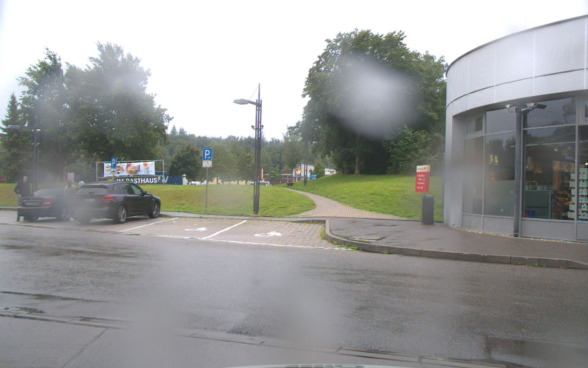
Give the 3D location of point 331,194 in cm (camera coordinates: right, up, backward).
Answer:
(227, -91, -3390)

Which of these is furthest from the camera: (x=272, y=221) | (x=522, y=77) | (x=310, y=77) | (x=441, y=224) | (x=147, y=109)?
(x=147, y=109)

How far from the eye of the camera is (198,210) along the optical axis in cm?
2531

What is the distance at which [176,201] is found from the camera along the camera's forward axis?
97.6 feet

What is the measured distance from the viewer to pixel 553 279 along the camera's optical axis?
8240 millimetres

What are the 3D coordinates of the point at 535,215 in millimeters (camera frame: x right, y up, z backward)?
(6751, -926, -14099)

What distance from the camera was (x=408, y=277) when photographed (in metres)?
8.29

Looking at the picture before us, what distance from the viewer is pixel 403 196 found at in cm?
2875

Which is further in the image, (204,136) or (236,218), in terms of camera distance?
(204,136)

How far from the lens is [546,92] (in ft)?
42.9

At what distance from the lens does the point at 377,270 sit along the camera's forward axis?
8787mm

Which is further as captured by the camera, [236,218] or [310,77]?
[310,77]

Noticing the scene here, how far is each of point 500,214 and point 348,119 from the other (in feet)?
103

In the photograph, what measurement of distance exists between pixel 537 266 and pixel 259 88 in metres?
16.3

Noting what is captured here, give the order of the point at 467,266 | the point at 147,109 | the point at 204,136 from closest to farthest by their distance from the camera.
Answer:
the point at 467,266, the point at 204,136, the point at 147,109

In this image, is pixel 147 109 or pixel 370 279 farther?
pixel 147 109

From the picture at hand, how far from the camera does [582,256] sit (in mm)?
9985

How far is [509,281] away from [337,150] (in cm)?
4586

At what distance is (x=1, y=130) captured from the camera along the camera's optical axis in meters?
45.8

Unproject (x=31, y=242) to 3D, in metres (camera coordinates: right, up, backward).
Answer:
(-11.34, -2.47, -20.97)

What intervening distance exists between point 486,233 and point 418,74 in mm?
29904

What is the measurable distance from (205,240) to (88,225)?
24.5 feet

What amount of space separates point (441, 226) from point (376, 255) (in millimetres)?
6529
